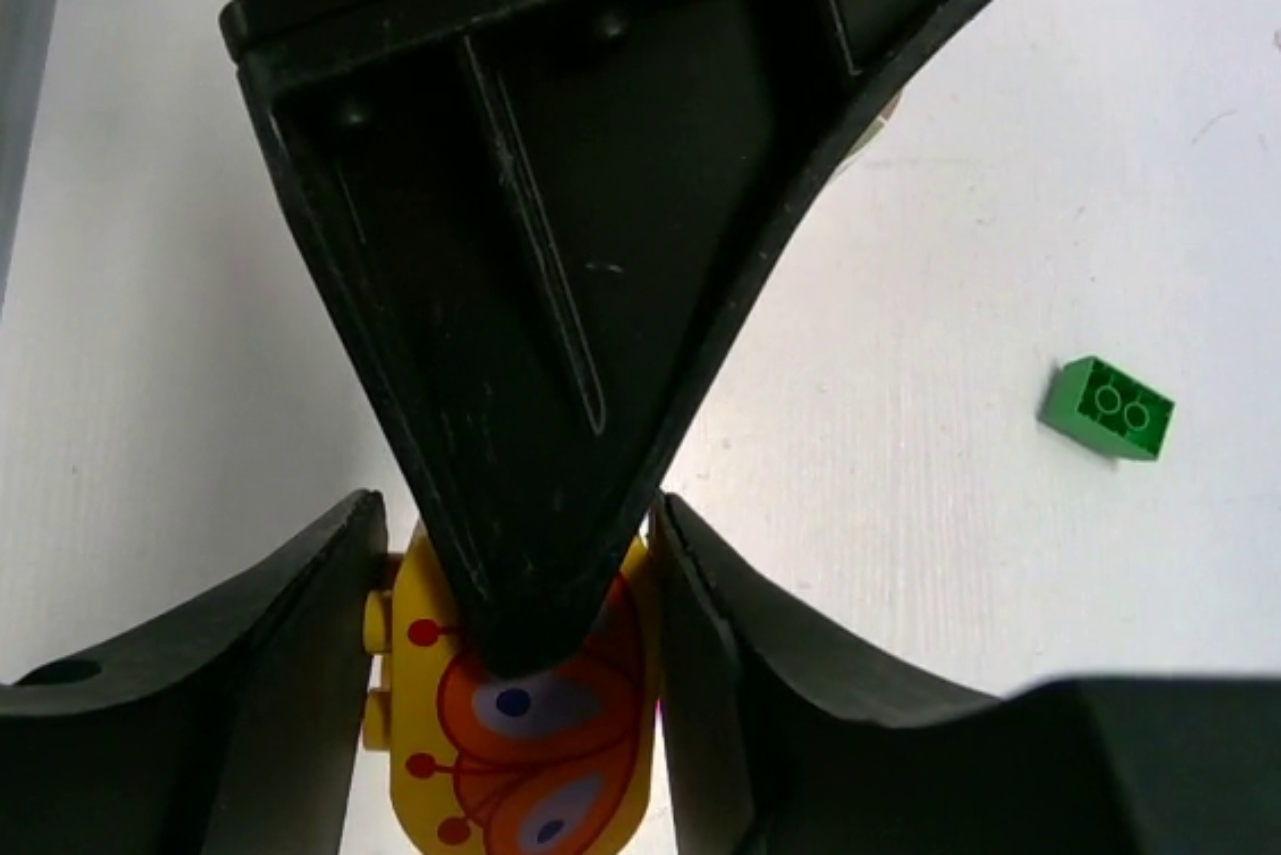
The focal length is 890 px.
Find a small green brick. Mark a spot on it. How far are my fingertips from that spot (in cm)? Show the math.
Where the fingertips would meet: at (518, 514), depth ≈ 14.9 cm
Small green brick: at (1107, 411), depth ≈ 41.3 cm
Ahead = object depth - fingertip depth = 41.3 - 14.9 = 26.4 cm
Right of the fingertips ≈ 26.5 cm
Down from the fingertips ≈ -1.8 cm
Distance = √(ahead² + right² + down²) = √(26.4² + 26.5² + (-1.8)²) = 37.4 cm
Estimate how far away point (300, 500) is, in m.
0.360
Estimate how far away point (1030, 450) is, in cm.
42.3
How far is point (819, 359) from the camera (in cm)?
41.2
